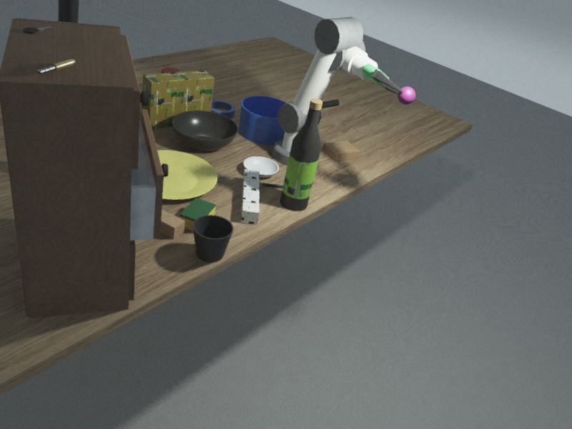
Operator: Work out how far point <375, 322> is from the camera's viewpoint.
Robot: 2.31 m.
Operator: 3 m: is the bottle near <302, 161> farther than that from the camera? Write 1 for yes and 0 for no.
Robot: 0
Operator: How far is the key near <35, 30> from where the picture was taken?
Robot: 0.92 m.
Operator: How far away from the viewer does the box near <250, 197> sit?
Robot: 1.40 m.
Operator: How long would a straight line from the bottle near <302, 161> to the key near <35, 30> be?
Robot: 0.67 m.
